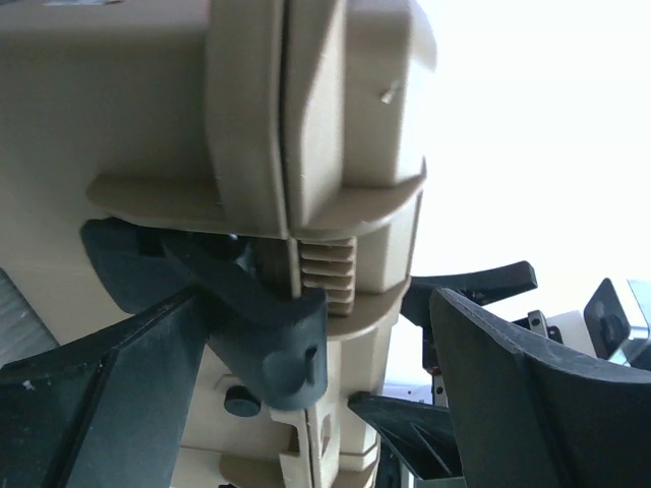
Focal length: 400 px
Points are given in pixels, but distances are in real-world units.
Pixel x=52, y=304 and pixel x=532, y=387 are 26 centimetres apart.
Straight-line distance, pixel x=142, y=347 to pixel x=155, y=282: 7 centimetres.
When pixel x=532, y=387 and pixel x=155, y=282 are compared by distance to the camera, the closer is pixel x=532, y=387.
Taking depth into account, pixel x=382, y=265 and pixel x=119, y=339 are 11 centimetres apart.
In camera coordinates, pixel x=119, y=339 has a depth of 9 centimetres.
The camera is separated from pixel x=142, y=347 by 9 centimetres.
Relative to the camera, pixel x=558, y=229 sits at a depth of 85 centimetres.
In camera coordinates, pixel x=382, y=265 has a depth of 17 centimetres.
